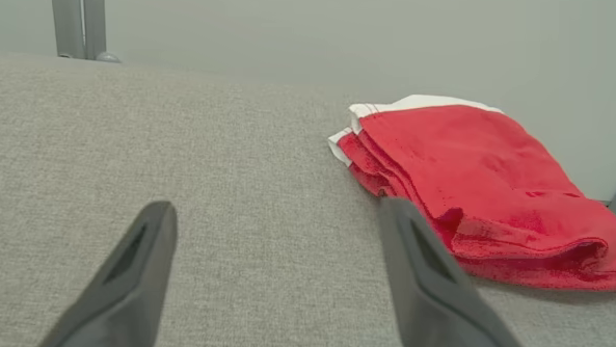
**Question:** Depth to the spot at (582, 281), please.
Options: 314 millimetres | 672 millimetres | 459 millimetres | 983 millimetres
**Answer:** 314 millimetres

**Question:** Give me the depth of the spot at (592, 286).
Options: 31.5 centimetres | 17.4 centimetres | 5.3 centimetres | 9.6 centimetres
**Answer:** 31.5 centimetres

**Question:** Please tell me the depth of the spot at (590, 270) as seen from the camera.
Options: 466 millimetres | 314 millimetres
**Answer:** 314 millimetres

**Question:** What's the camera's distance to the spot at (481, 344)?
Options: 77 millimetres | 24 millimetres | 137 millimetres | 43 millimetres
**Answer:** 77 millimetres

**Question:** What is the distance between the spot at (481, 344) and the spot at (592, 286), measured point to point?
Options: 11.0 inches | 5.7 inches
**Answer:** 11.0 inches

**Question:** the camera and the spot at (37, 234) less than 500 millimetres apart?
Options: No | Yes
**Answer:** Yes

